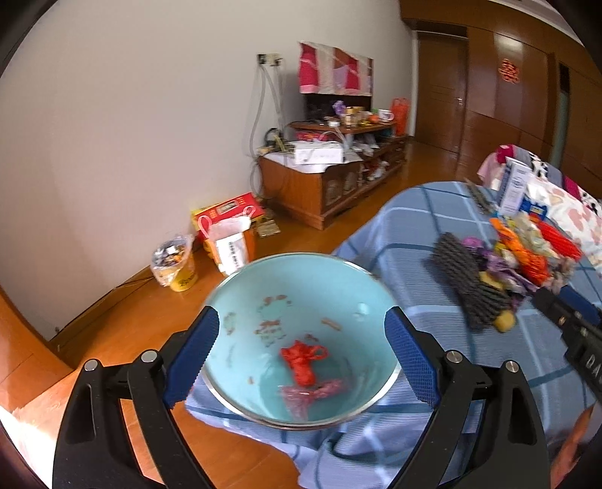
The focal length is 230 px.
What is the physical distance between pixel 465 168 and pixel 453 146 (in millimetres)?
647

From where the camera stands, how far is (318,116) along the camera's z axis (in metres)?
1.408

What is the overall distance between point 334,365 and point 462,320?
0.244 meters

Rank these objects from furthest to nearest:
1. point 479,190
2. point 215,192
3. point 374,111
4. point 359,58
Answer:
point 374,111 → point 359,58 → point 215,192 → point 479,190

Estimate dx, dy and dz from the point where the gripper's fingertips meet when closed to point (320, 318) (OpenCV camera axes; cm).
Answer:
(3.1, 8.2, 24.2)

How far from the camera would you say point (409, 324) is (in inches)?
3.48

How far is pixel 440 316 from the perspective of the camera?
7.98 inches

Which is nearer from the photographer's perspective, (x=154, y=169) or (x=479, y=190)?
(x=479, y=190)

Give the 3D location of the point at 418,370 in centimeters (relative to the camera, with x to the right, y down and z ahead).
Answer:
(4.3, 4.6, 6.9)

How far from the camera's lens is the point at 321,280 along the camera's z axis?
1.066 ft

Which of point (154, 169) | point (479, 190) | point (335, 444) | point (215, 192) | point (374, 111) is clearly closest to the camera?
point (335, 444)

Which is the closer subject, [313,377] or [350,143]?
[313,377]

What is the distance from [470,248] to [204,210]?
117.4 centimetres

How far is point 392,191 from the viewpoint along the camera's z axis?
5.904ft

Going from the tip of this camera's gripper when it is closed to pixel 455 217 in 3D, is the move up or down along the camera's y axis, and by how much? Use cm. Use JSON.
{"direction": "up", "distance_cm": 8.9}

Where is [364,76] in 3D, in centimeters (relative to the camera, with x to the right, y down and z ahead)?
(52.5, -142.9, 150.5)

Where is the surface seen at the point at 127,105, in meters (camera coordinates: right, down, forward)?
(-0.780, -0.636, 0.668)

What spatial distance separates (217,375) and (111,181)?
1067mm

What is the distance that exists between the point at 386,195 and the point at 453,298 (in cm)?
167.0

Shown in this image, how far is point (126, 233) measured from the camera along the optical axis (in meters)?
0.923

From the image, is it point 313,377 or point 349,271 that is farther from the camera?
point 313,377

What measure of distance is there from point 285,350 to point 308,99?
1.408 meters

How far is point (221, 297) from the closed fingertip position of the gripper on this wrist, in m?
0.165

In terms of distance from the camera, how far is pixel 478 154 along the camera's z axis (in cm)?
237.9

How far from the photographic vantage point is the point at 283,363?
1.300 ft

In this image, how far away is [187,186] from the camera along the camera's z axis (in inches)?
43.55

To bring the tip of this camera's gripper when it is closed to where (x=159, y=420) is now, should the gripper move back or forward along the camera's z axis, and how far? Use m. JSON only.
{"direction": "back", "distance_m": 0.091}
